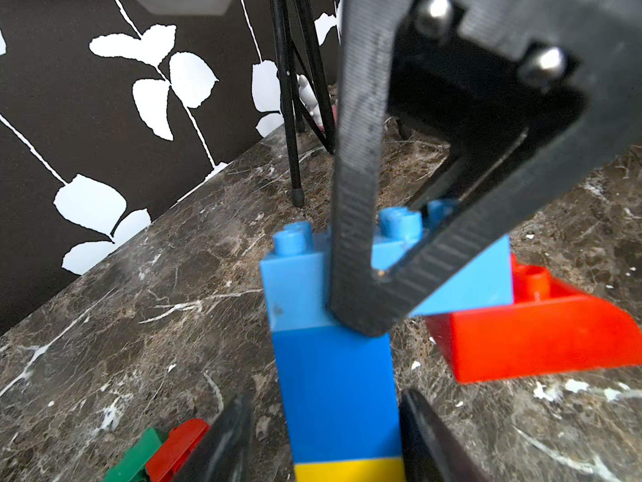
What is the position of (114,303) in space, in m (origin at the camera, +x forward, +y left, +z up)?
(0.397, 0.268, -0.076)

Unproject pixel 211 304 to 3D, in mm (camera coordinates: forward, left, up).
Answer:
(358, 129, -69)

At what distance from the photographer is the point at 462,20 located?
52 mm

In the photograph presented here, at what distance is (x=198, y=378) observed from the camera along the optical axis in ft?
0.99

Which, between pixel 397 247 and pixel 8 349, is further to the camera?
pixel 8 349

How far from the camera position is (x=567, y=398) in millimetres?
222

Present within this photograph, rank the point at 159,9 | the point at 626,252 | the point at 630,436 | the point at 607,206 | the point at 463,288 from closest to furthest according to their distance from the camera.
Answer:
1. the point at 463,288
2. the point at 630,436
3. the point at 626,252
4. the point at 607,206
5. the point at 159,9

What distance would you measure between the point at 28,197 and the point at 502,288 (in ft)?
1.82

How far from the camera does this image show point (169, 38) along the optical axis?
45.1 centimetres

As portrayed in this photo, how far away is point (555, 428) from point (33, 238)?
617mm

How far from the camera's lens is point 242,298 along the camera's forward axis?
0.35m

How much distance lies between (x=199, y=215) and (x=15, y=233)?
0.765 feet

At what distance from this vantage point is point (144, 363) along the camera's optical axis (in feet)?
1.08

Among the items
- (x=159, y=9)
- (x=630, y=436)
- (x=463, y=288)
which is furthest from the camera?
(x=159, y=9)

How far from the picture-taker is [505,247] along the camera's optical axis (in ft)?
0.23

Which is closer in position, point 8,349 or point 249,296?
point 249,296

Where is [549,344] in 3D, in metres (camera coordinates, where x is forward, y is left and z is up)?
(0.075, -0.056, -0.024)

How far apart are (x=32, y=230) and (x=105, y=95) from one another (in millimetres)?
204

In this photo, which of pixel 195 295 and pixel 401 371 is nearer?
pixel 401 371

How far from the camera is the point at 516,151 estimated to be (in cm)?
6.4

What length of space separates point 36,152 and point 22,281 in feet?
0.57

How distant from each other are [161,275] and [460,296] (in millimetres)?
421

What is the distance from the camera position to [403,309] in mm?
71
